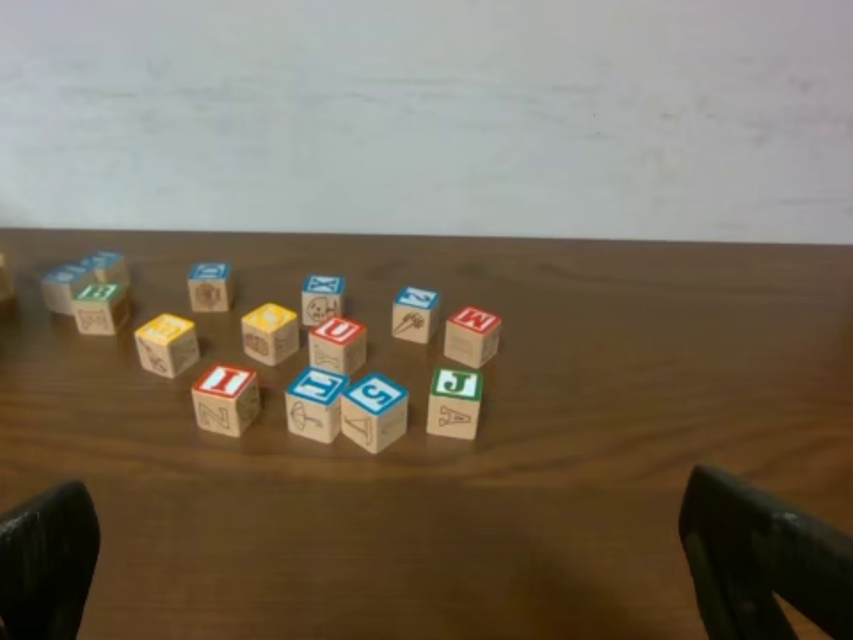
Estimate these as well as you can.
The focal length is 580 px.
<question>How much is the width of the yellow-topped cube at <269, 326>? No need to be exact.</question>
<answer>The estimated width of the yellow-topped cube at <269, 326> is 39 millimeters.</answer>
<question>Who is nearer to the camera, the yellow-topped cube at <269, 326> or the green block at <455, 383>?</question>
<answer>In the comparison between the yellow-topped cube at <269, 326> and the green block at <455, 383>, the closer to the camera is the green block.</answer>
